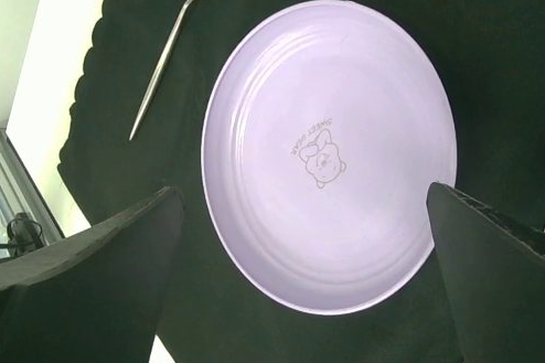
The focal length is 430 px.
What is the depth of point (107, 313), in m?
0.095
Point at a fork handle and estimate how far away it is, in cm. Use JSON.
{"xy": [166, 54], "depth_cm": 40.5}
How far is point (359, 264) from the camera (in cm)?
27.0
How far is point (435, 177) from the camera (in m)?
0.237
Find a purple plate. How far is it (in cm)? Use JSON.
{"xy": [330, 137], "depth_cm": 28.9}
